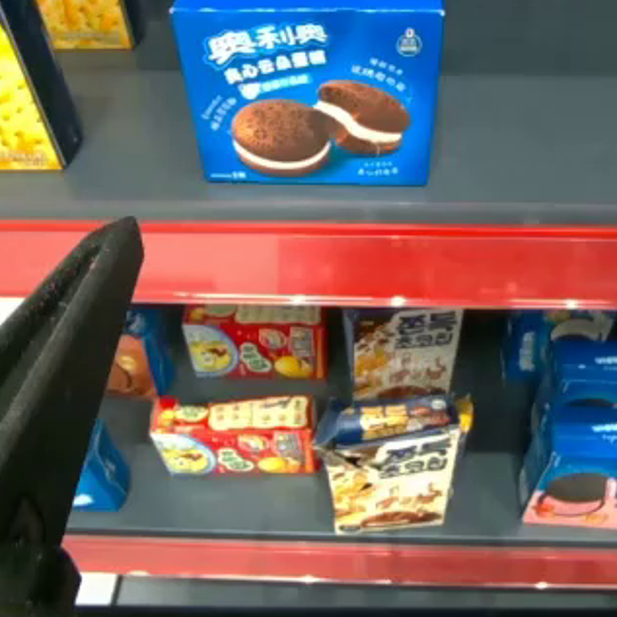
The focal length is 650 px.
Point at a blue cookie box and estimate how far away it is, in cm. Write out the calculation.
Location: (318, 6)
Edge pixels: (181, 60), (438, 60)
Size in pixels = 438 - 181 = 257 px
Real size ≈ 10.7 cm
Distance = focal length × real size / size in pixels = 650 × 10.7 / 257 = 27.1 cm
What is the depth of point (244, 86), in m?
0.277
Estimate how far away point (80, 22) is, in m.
0.399
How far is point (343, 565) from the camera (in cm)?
61.4
